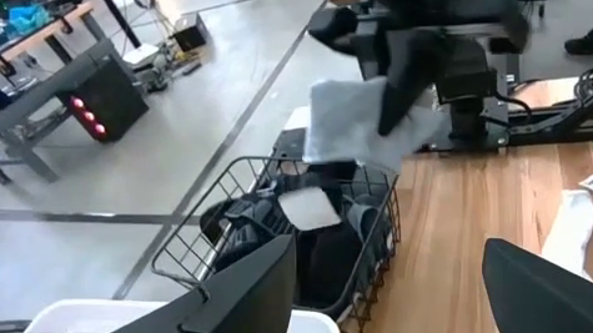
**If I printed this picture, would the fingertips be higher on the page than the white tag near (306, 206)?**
No.

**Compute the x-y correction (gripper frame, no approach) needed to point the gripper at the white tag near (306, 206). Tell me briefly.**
Shift 0.07 m to the left and 0.13 m down.

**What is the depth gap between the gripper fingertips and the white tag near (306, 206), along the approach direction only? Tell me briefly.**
Around 0.37 m forward.

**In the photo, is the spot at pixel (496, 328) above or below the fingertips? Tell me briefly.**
In the photo, the spot at pixel (496, 328) is below the fingertips.

